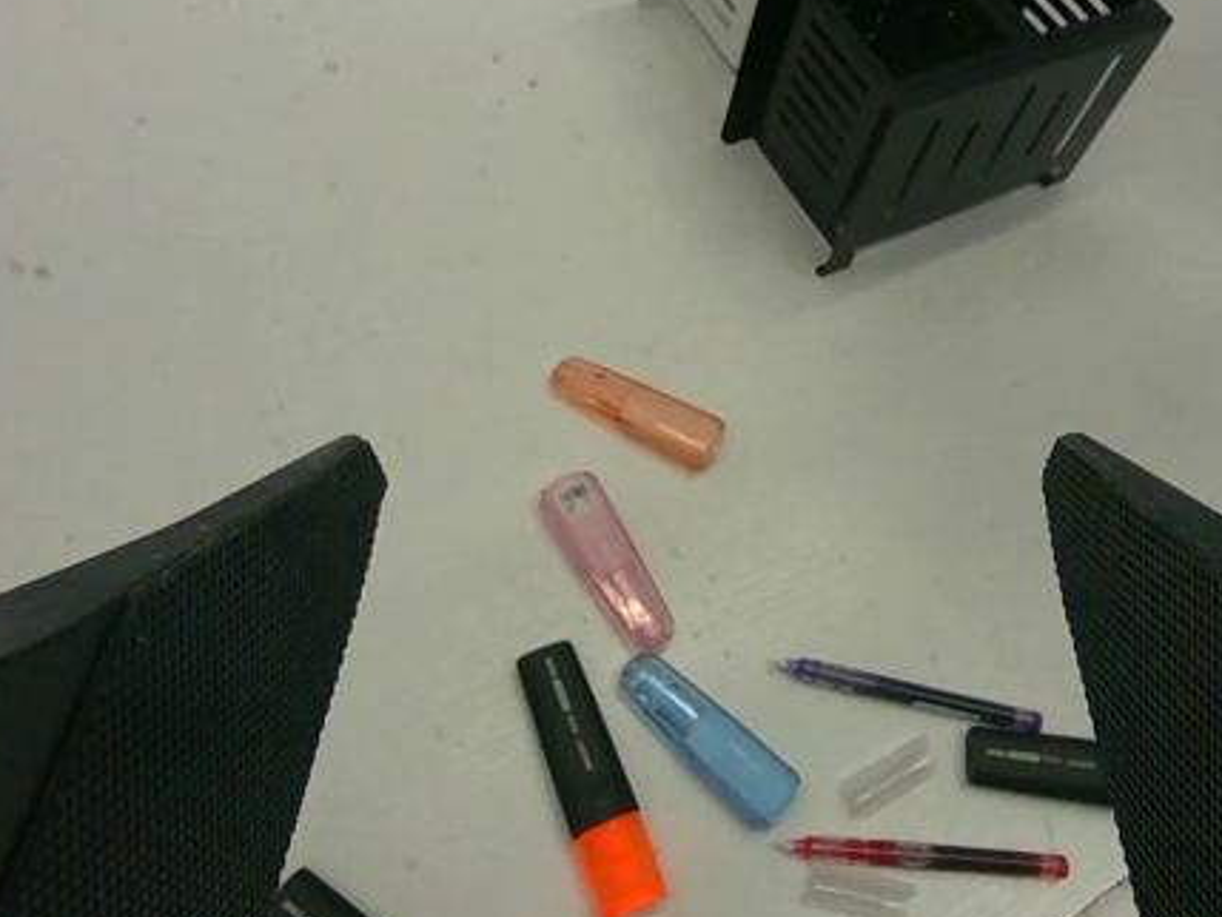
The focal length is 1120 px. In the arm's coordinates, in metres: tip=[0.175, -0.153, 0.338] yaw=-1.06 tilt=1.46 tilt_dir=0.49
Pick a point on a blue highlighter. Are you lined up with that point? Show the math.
Blue highlighter: pixel (759, 787)
Going straight down, the gripper lands at: (554, 894)
Error right in the picture: about 0.075 m
Error up in the picture: about 0.038 m
Picture right, in the arm's axes = (cos(yaw), sin(yaw)) = (cos(-1.06), sin(-1.06)) = (0.489, -0.872)
Picture up, in the arm's axes = (-sin(yaw), cos(yaw)) = (0.872, 0.489)
Move = error right * picture right + error up * picture up = 0.075 * (0.489, -0.872) + 0.038 * (0.872, 0.489) = (0.070, -0.047) m
Goal = tip + move = (0.175, -0.153) + (0.070, -0.047) = (0.245, -0.200) m
Length of the move = sqrt(0.070^2 + (-0.047)^2) = 0.084 m
Lined up (within 0.02 m)? 0.084 >= 0.02, so no
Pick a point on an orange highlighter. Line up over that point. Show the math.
Orange highlighter: pixel (659, 420)
Going straight down, the gripper lands at: (554, 894)
Error right in the picture: about 0.028 m
Error up in the picture: about 0.197 m
Picture right, in the arm's axes = (cos(yaw), sin(yaw)) = (cos(-1.06), sin(-1.06)) = (0.489, -0.872)
Picture up, in the arm's axes = (-sin(yaw), cos(yaw)) = (0.872, 0.489)
Move = error right * picture right + error up * picture up = 0.028 * (0.489, -0.872) + 0.197 * (0.872, 0.489) = (0.185, 0.072) m
Goal = tip + move = (0.175, -0.153) + (0.185, 0.072) = (0.360, -0.081) m
Length of the move = sqrt(0.185^2 + 0.072^2) = 0.199 m
Lined up before moving (within 0.02 m)? 0.199 >= 0.02, so no
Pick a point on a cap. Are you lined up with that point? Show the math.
Cap: pixel (582, 519)
Going straight down, the gripper lands at: (554, 894)
Error right in the picture: about -0.003 m
Error up in the picture: about 0.145 m
Picture right, in the arm's axes = (cos(yaw), sin(yaw)) = (cos(-1.06), sin(-1.06)) = (0.489, -0.872)
Picture up, in the arm's axes = (-sin(yaw), cos(yaw)) = (0.872, 0.489)
Move = error right * picture right + error up * picture up = -0.003 * (0.489, -0.872) + 0.145 * (0.872, 0.489) = (0.125, 0.074) m
Goal = tip + move = (0.175, -0.153) + (0.125, 0.074) = (0.300, -0.079) m
Length of the move = sqrt(0.125^2 + 0.074^2) = 0.145 m
Lined up (within 0.02 m)? 0.145 >= 0.02, so no
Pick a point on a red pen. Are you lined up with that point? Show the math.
Red pen: pixel (1049, 867)
Going straight down, the gripper lands at: (554, 894)
Error right in the picture: about 0.199 m
Error up in the picture: about 0.013 m
Picture right, in the arm's axes = (cos(yaw), sin(yaw)) = (cos(-1.06), sin(-1.06)) = (0.489, -0.872)
Picture up, in the arm's axes = (-sin(yaw), cos(yaw)) = (0.872, 0.489)
Move = error right * picture right + error up * picture up = 0.199 * (0.489, -0.872) + 0.013 * (0.872, 0.489) = (0.109, -0.167) m
Goal = tip + move = (0.175, -0.153) + (0.109, -0.167) = (0.284, -0.320) m
Length of the move = sqrt(0.109^2 + (-0.167)^2) = 0.199 m
Lined up (within 0.02 m)? 0.199 >= 0.02, so no
